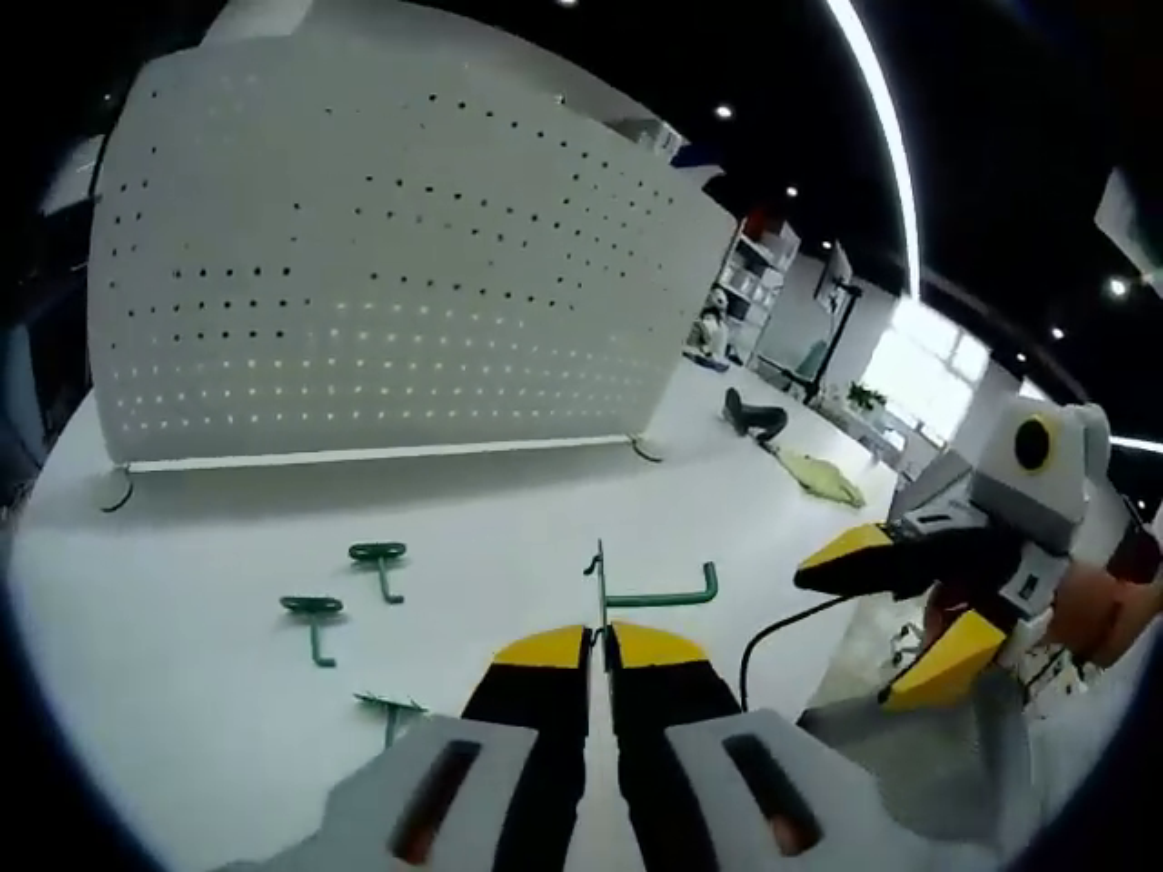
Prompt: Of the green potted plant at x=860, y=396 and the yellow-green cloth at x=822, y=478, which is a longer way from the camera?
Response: green potted plant

